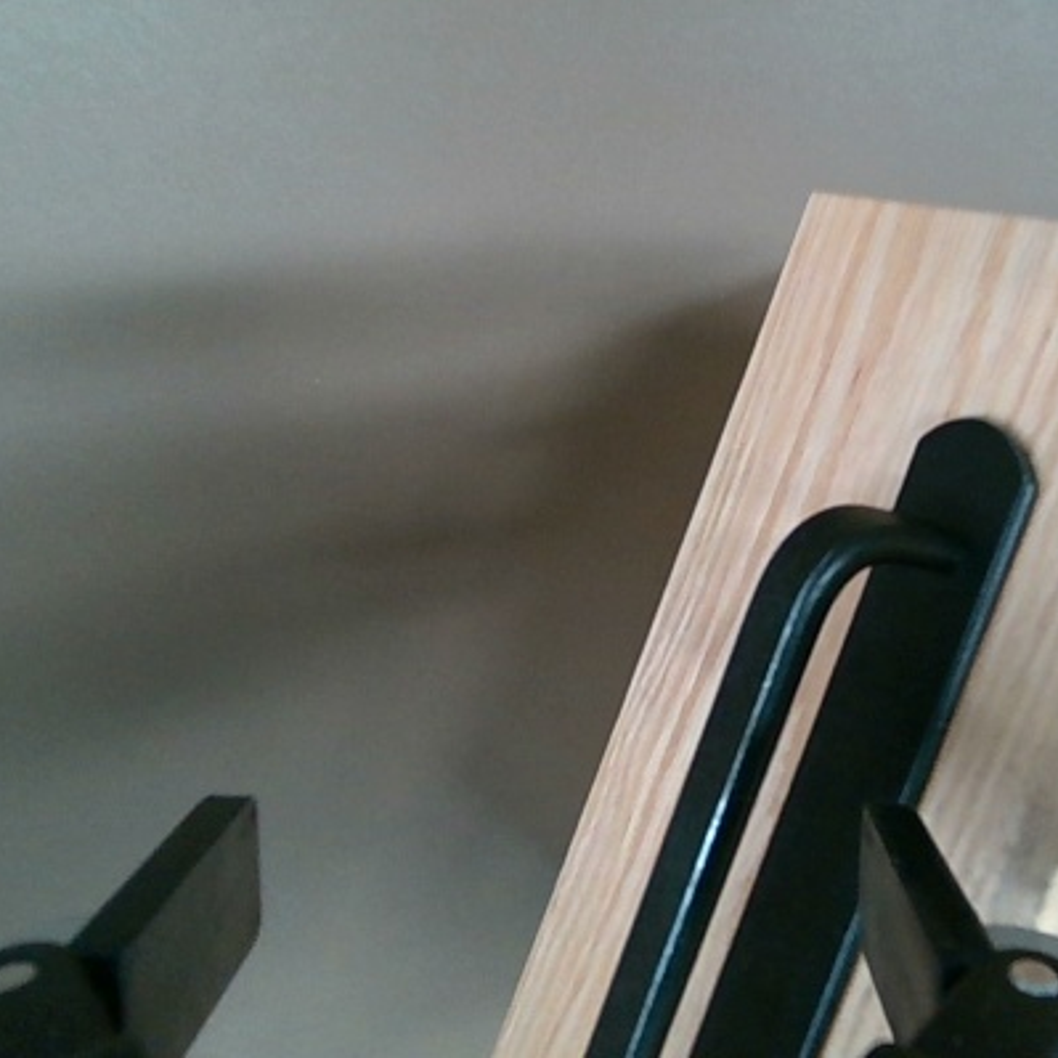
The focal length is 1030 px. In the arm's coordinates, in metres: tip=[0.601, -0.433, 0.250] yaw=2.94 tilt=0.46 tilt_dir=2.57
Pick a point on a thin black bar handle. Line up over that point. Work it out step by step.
Thin black bar handle: pixel (820, 783)
Where the gripper would land: (303, 381)
Gap right in the image ≈ 0.055 m
Gap up in the image ≈ -0.025 m
Image right, in the arm's axes = (cos(yaw), sin(yaw)) = (cos(2.94), sin(2.94)) = (-0.980, 0.200)
Image up, in the arm's axes = (-sin(yaw), cos(yaw)) = (-0.200, -0.980)
Move = gap right * image right + gap up * image up = 0.055 * (-0.980, 0.200) + (-0.025) * (-0.200, -0.980) = (-0.049, 0.036) m
New position = tip + move = (0.601, -0.433) + (-0.049, 0.036) = (0.552, -0.397) m
Distance to move = sqrt((-0.049)^2 + 0.036^2) = 0.061 m
Already lined up (within 0.02 m)? 0.061 >= 0.02, so no
